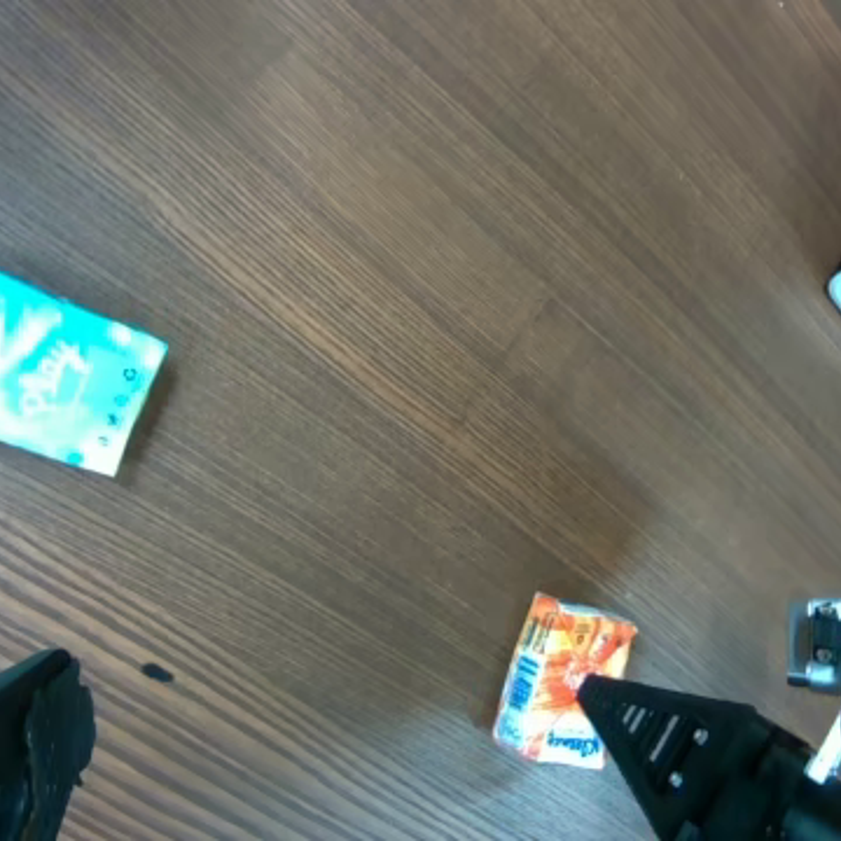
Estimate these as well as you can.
Operator: Would the hand remain short of the crinkled packet near <573, 638> following a 30 cm forward move along its axis? (yes/no)
Robot: No
Operator: Say whether the arm needs to shift left or right to align with the crinkled packet near <573, 638>.
Robot: Right
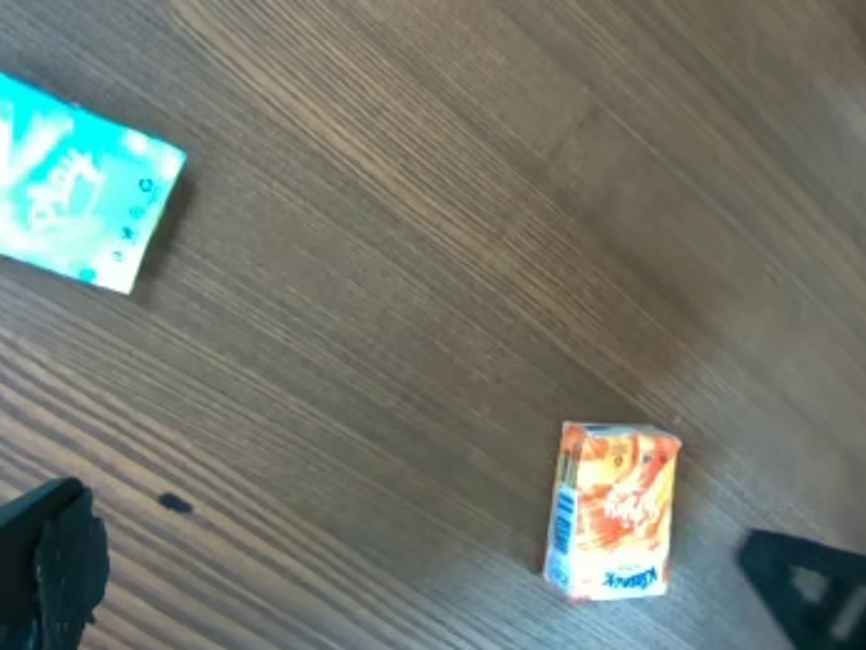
Operator: Would the hand remain short of the crinkled packet near <33, 183> following a 30 cm forward move along its axis? (yes/no)
Robot: No
Operator: Say whether the arm needs to shift left or right to align with the orange box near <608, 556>.
Robot: Right
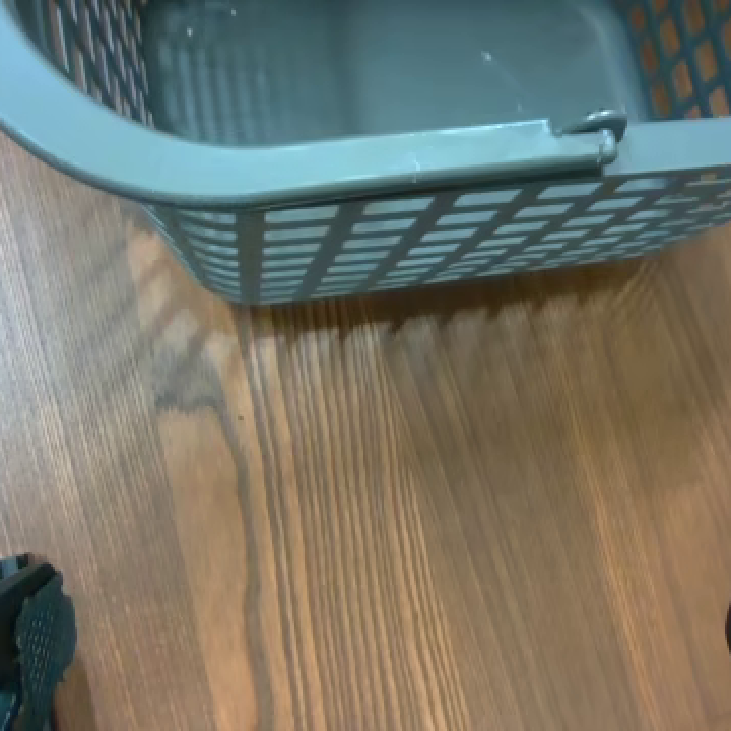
Operator: Would the hand remain short of the basket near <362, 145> following a 8 cm forward move along its axis? (yes/no)
Robot: Yes
